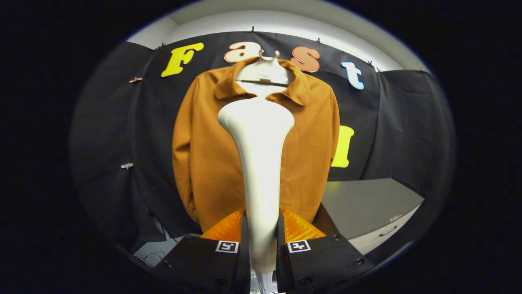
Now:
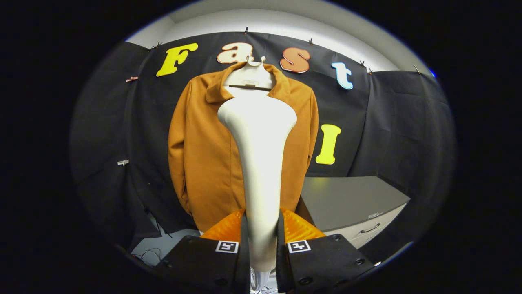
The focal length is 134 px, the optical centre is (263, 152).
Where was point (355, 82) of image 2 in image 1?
[365, 82]
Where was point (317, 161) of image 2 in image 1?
[332, 164]
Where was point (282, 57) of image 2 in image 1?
[291, 56]
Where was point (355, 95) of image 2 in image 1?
[365, 95]
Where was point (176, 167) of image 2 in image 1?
[182, 172]
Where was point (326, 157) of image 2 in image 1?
[340, 160]
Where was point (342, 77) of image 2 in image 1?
[352, 76]
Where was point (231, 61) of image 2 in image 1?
[239, 60]
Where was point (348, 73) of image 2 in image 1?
[358, 73]
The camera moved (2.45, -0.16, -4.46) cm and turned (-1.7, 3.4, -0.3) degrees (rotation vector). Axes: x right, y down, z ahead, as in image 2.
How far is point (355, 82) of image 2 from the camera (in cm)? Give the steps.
Same point in image 1: (365, 82)
Lens distortion: too large to triangulate
Estimated depth: about 78.0 cm
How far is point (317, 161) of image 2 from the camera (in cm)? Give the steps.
Same point in image 1: (332, 164)
Lens distortion: too large to triangulate
Estimated depth: about 90.1 cm
